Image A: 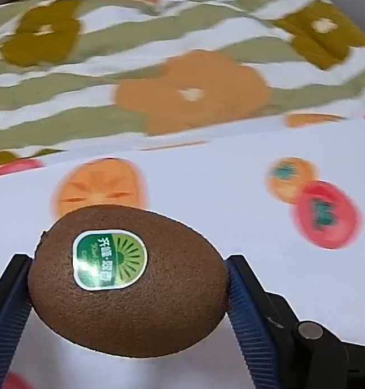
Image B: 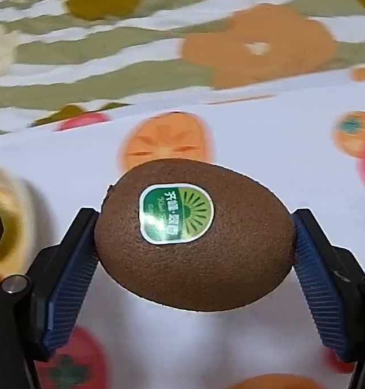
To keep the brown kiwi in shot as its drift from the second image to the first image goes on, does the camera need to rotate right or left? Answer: left
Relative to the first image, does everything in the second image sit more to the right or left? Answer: right
